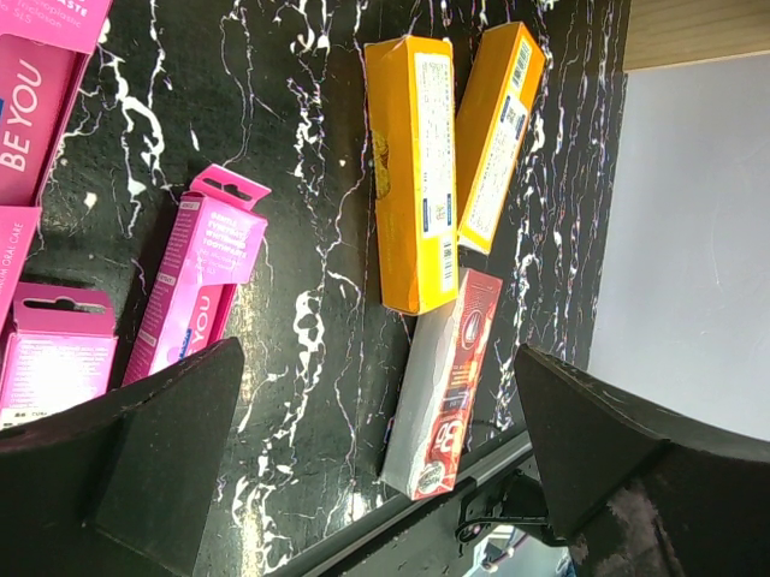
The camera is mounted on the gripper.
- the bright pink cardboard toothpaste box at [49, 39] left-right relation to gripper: left
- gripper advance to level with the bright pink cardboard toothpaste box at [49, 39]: 4 inches
